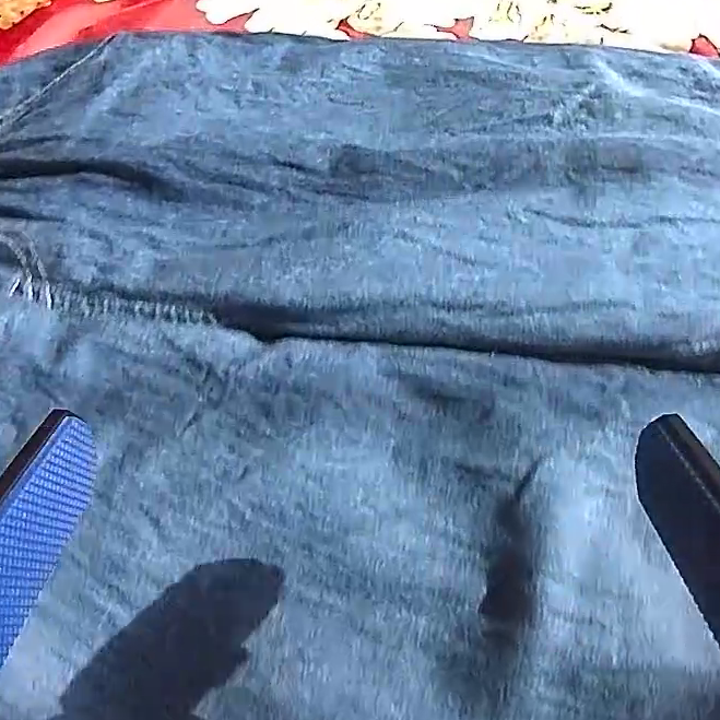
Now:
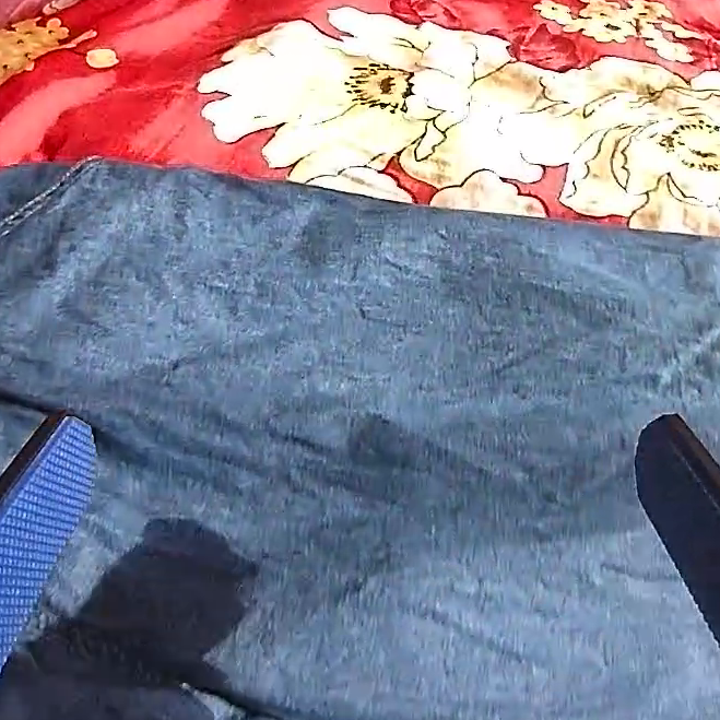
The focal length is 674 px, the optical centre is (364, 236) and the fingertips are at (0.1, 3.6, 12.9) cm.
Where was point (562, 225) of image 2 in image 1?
[469, 42]
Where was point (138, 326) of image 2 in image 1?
[170, 113]
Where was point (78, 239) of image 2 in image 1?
[118, 73]
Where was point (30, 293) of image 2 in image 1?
[83, 109]
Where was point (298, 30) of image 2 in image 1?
out of view
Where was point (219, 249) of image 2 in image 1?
[223, 70]
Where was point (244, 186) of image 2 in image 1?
[236, 35]
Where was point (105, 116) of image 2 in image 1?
[118, 22]
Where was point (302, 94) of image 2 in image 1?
out of view
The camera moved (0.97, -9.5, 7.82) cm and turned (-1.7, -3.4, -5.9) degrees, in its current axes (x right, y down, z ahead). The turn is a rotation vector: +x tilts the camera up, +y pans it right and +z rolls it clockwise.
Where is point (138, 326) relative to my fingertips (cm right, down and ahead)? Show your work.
Match in image 1: (170, 113)
Lens distortion: small
With the camera's turn undone = (170, 113) rotated by (1.7, 3.4, 5.9) degrees = (226, 77)
Shift in y = 77 - 326 = -249 px
Pixels from centre = 77 - 236 = -159 px
Depth = (focal length × move down - pixels from centre × move ahead) / shift = (674 × (-9.5) - (-159) × 7.82) / (-249) = (-6403 - (-1243.38)) / (-249) = -5159.62 / (-249) = 20.7 cm
Right of the camera ≈ -7.3 cm
Down from the camera ≈ 2.9 cm
From the fingertips = (right, down, depth) - fingertips = (-7.3, 2.9, 20.7) - (0.1, 3.6, 12.9) = (-7.4, -0.7, 7.8) cm
Between the fingers? no
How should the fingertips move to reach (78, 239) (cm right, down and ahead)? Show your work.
Match in image 1: (118, 73)
Lens distortion: too large to triangulate
Depth by eye ≈ 21.5 cm
Right of the camera ≈ -9.8 cm
Down from the camera ≈ 0.1 cm
From the fingertips = (right, down, depth) - fingertips = (-9.8, 0.1, 21.5) - (0.1, 3.6, 12.9) = (-9.9, -3.5, 8.6) cm
Between the fingers? no
